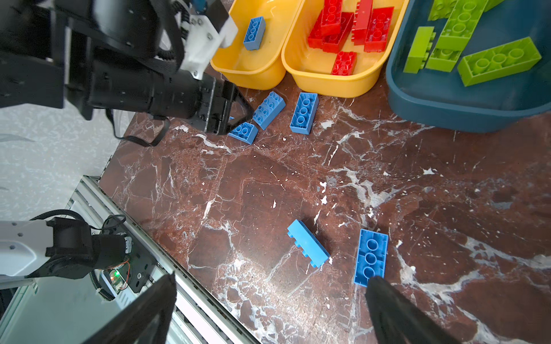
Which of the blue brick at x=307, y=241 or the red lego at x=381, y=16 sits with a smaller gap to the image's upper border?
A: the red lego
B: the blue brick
A
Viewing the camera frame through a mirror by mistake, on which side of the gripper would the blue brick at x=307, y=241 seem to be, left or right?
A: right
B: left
B
